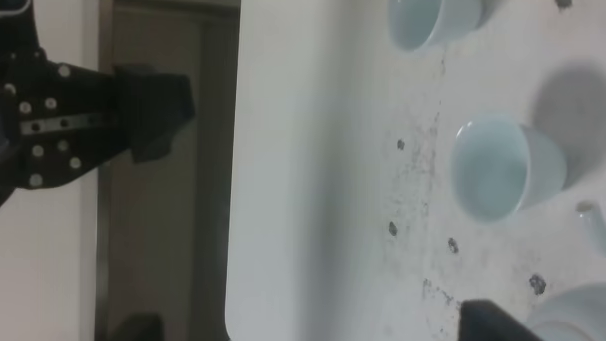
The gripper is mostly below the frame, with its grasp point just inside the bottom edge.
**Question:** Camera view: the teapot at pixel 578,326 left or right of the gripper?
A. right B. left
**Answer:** A

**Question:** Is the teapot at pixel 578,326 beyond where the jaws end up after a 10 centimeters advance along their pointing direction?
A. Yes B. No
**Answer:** B

